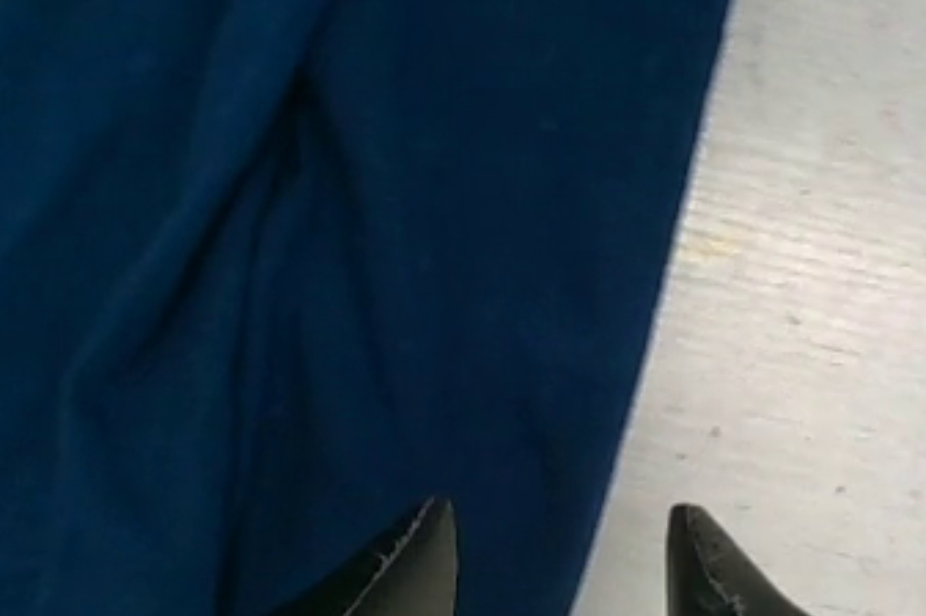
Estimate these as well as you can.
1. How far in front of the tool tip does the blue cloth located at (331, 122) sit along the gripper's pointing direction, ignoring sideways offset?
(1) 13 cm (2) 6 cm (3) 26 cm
1
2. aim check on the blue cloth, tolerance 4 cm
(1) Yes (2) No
2
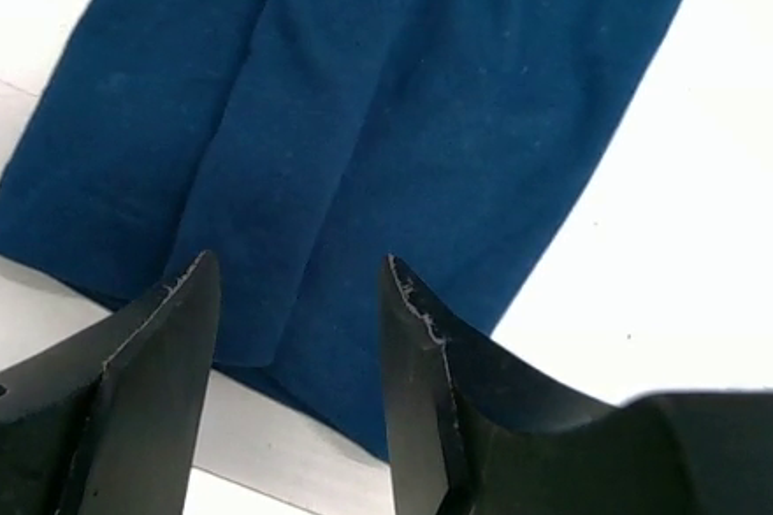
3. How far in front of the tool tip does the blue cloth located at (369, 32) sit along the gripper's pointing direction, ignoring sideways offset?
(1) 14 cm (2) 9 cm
2
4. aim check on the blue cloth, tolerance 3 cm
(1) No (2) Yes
2
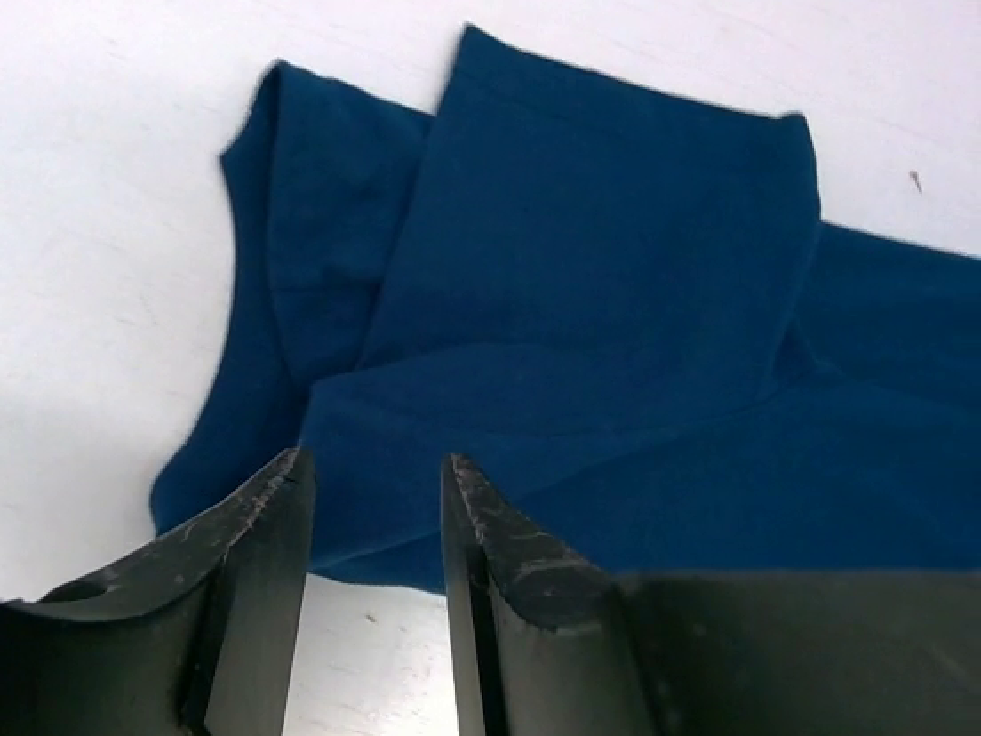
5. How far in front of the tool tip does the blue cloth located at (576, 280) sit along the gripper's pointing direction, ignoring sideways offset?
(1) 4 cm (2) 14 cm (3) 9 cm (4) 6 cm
2
